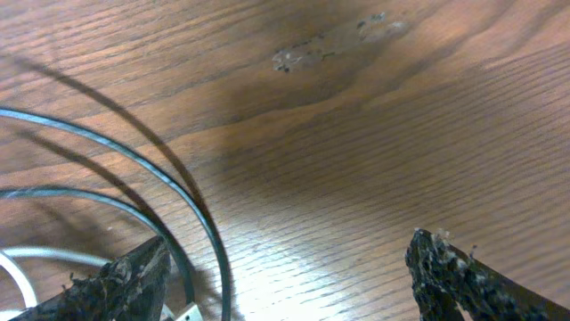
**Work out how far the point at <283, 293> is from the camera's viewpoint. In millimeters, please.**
162 millimeters.

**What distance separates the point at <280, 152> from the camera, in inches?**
6.7 inches.

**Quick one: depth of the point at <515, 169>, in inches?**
6.6 inches.

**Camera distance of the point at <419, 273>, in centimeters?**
9.5 centimeters.

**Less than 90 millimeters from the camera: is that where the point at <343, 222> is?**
No.

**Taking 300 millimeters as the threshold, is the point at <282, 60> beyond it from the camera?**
No.

